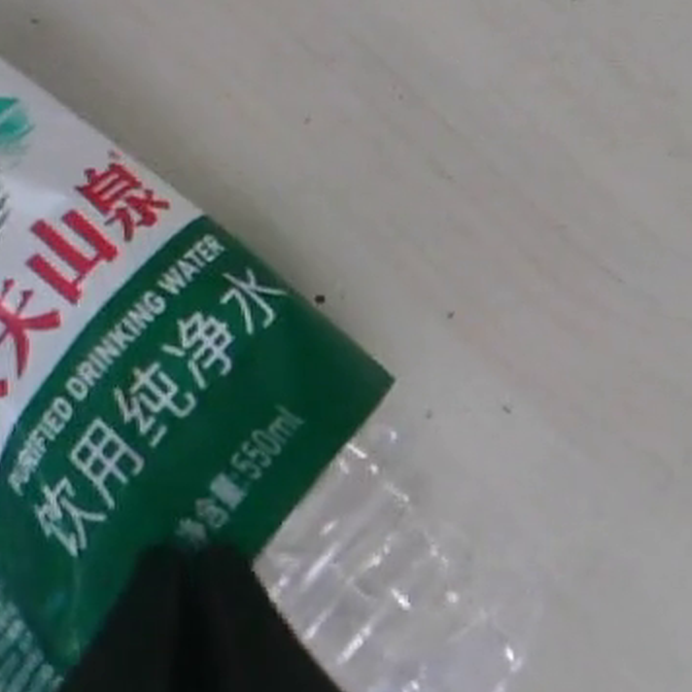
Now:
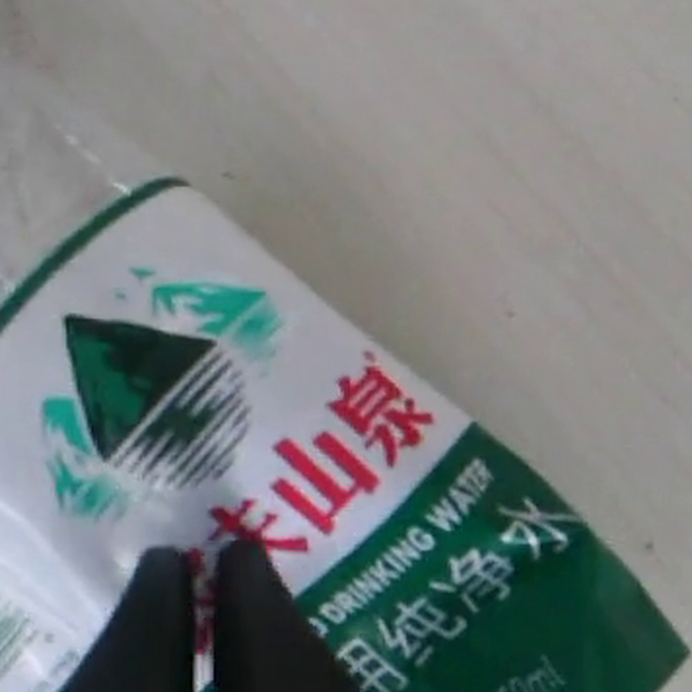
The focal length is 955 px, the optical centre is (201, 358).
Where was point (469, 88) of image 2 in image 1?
out of view
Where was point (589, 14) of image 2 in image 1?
out of view
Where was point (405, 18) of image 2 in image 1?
out of view
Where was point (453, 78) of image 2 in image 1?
out of view
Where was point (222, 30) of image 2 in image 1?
out of view
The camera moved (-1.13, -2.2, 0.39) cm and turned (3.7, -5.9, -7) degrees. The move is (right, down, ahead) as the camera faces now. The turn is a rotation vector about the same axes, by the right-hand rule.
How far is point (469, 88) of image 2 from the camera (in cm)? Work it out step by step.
Same point in image 1: out of view, so can't triangulate
Depth: about 14.4 cm
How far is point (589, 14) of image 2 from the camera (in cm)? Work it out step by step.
Same point in image 1: out of view, so can't triangulate
Depth: about 13.7 cm
